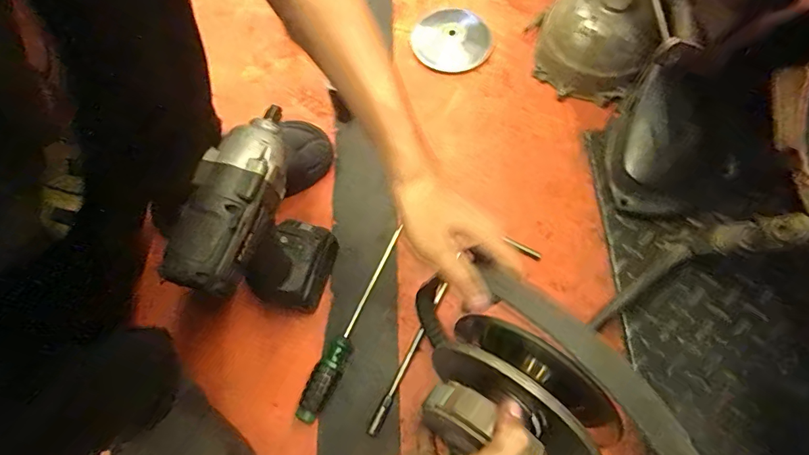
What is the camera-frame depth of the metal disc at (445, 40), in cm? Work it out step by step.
Edges: (409, 40), (492, 40)
Real span across the view ≈ 14.0 cm
Span in pixels = 492 - 409 = 83 px
Focal length ≈ 440 px
Distance from the camera = focal length × real span / span in pixels = 440 × 14.0 / 83 = 74.2 cm
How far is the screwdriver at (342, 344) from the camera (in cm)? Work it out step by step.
Edges: (400, 225), (302, 421)
Real span across the view ≈ 28.4 cm
Span in pixels = √((400 - 302)² + (421 - 225)²) = 219 px
Distance from the camera = focal length × real span / span in pixels = 440 × 28.4 / 219 = 57.1 cm
